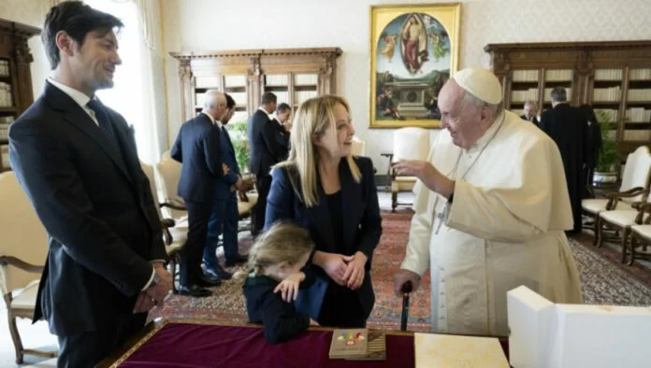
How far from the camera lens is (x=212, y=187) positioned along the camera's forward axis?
12.8 ft

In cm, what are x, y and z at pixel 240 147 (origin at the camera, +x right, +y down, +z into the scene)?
(-152, -66, 762)

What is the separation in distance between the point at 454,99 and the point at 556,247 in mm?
662

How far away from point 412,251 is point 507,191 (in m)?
0.52

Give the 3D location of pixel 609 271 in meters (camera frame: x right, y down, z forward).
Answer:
(2.79, 0.86, 4.18)

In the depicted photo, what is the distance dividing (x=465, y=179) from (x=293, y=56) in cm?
742

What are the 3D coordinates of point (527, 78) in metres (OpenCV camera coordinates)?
(3.87, -2.02, 8.19)

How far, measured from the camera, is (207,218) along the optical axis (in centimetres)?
382

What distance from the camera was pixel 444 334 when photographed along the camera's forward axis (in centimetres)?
127

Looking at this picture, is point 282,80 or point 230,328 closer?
point 230,328

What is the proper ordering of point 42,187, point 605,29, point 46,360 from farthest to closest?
1. point 605,29
2. point 46,360
3. point 42,187

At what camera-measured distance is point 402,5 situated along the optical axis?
8.39 meters

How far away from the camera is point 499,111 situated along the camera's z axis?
159 cm

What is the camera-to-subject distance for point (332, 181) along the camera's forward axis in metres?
1.78

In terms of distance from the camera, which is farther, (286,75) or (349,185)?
(286,75)

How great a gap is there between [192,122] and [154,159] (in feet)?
17.2

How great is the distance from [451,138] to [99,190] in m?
1.31

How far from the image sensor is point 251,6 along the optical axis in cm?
884

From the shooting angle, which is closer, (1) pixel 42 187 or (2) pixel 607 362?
(2) pixel 607 362

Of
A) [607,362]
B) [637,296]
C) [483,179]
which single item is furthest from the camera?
[637,296]

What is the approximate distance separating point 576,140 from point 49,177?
5.97 metres

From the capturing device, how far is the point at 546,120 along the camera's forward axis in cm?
568

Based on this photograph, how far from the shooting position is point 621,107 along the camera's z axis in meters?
8.06
